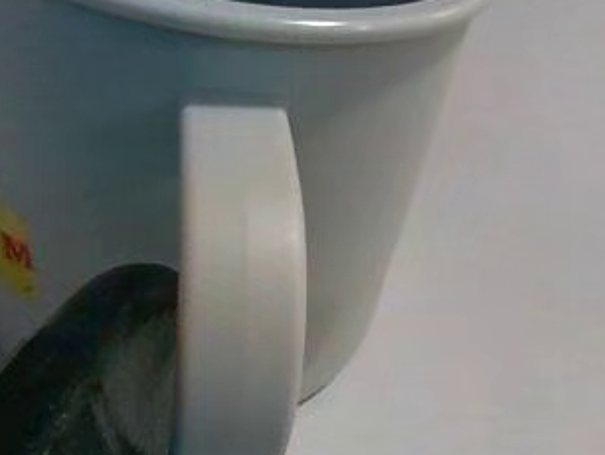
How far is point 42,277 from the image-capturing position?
4.83 inches

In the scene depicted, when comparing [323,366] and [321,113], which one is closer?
[321,113]

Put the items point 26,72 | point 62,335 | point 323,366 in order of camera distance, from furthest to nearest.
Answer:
point 323,366
point 26,72
point 62,335

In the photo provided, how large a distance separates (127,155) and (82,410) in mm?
40

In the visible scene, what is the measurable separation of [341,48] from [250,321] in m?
0.036

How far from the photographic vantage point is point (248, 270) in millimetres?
79

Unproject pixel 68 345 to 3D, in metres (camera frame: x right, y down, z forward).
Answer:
(-0.021, 0.011, 0.075)

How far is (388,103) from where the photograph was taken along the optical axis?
4.27 inches

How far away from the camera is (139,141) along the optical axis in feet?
0.327

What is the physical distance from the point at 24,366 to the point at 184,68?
0.122 ft

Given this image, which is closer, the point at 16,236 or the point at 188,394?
the point at 188,394

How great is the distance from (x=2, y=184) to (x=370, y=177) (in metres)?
0.051

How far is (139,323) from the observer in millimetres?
81

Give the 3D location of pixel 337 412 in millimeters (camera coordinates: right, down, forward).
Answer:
(7, 35, 153)

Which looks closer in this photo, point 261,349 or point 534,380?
point 261,349

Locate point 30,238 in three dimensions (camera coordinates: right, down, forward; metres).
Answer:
(-0.038, 0.002, 0.119)

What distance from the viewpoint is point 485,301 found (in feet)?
0.600

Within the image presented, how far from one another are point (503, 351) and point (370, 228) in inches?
2.44

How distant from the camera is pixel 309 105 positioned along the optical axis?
99 mm

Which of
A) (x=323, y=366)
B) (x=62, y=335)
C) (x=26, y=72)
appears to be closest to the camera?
(x=62, y=335)

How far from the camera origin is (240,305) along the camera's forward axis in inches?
3.10

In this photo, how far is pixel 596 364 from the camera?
6.78 inches

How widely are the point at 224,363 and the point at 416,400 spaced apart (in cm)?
8.7
